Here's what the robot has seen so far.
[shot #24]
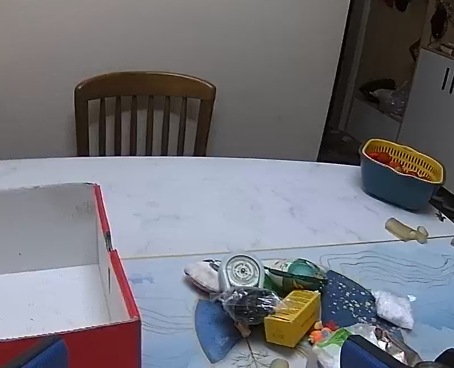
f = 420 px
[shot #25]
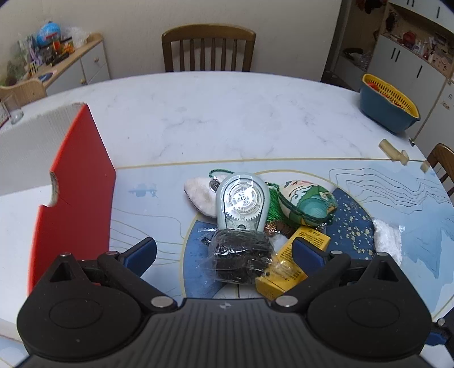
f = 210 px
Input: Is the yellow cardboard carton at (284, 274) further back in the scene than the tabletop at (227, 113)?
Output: nope
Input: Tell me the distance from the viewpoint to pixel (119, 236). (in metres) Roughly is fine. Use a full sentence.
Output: The depth of pixel (119, 236) is 0.2 meters.
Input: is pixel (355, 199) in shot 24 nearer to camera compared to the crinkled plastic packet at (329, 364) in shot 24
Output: nope
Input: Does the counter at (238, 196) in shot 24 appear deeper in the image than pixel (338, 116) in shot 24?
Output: nope
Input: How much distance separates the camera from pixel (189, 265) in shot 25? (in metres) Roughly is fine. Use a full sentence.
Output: From where the picture was taken, pixel (189, 265) in shot 25 is about 0.2 meters away.
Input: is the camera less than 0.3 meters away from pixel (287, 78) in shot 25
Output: nope
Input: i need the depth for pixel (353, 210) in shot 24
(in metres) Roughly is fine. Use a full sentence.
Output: The z-distance from the camera to pixel (353, 210) in shot 24 is 0.7 meters.
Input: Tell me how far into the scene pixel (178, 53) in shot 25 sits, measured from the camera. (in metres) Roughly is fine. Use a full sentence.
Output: The scene depth at pixel (178, 53) in shot 25 is 0.9 meters.
